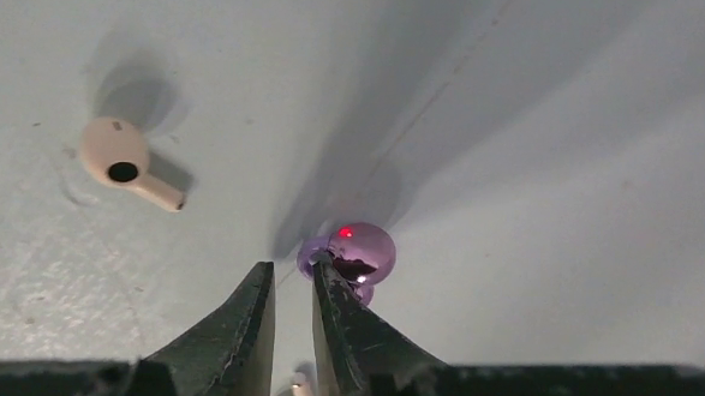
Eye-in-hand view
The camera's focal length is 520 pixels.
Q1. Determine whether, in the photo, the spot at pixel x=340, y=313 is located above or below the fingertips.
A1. Below.

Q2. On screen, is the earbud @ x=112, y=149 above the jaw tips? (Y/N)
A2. Y.

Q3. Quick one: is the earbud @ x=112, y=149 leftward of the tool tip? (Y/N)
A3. Y.

